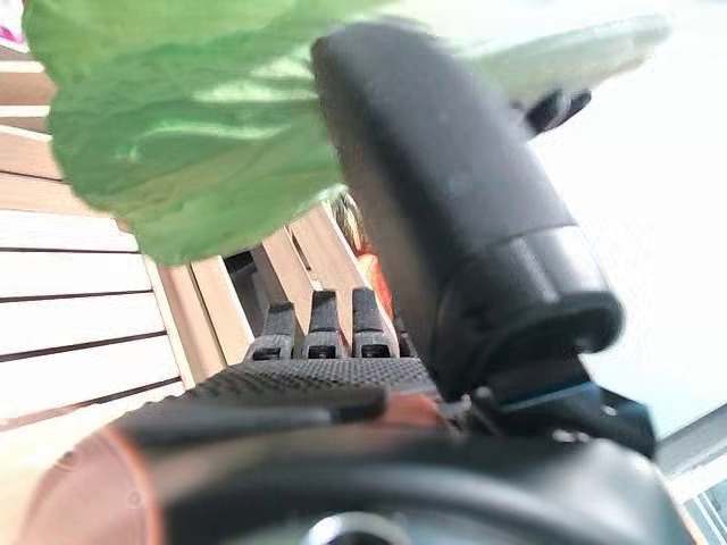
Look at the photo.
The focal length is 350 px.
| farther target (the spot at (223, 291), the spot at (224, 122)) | spot at (223, 291) |
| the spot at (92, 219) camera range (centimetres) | 55 |
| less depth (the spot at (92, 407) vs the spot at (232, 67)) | spot at (232, 67) |
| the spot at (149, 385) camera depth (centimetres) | 47 |
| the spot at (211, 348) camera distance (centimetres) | 54 |
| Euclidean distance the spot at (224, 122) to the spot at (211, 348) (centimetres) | 49 |
